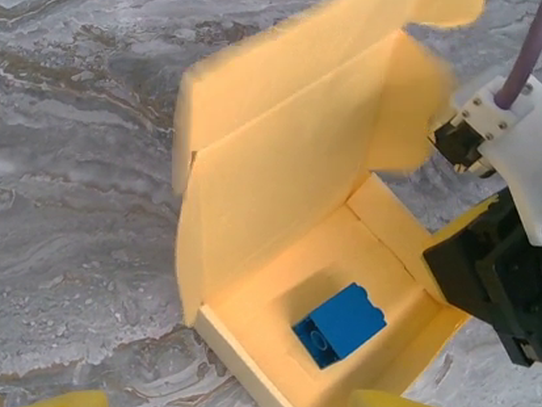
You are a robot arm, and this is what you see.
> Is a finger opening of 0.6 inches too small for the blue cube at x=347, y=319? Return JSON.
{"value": true}
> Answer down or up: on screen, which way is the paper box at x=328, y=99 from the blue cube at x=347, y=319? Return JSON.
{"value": "up"}
